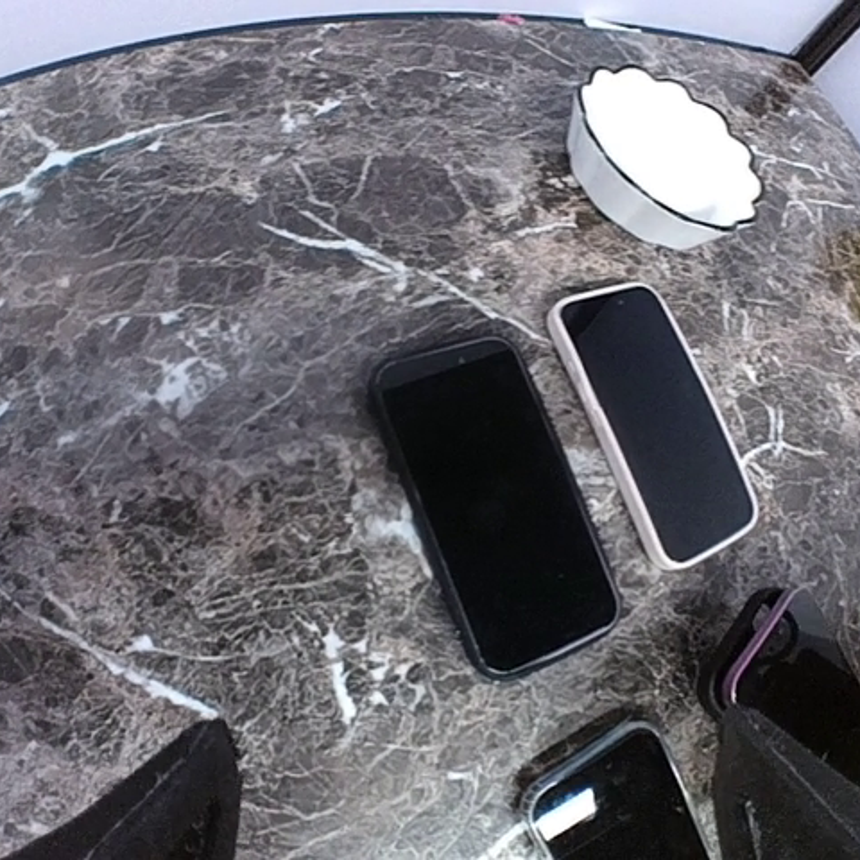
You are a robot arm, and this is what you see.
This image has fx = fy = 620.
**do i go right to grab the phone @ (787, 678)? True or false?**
True

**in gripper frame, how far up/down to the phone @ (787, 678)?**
Down 5.0 inches

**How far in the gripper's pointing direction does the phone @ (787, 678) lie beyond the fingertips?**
4.9 inches

